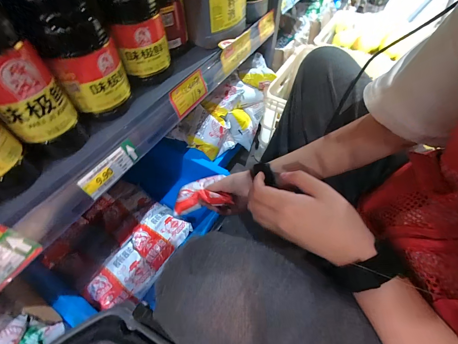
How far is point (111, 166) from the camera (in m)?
0.34
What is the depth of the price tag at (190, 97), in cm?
43.2
